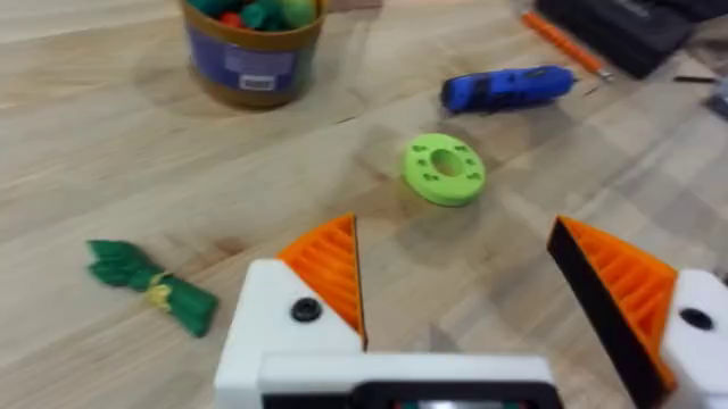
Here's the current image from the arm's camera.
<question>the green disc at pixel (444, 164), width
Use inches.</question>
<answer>Roughly 3.4 in</answer>
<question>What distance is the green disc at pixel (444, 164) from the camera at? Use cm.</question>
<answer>Roughly 45.4 cm</answer>
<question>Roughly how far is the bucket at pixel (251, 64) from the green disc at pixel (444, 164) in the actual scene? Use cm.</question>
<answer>Roughly 22.2 cm</answer>
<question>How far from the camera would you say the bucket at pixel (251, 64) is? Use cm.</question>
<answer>Roughly 38.9 cm</answer>
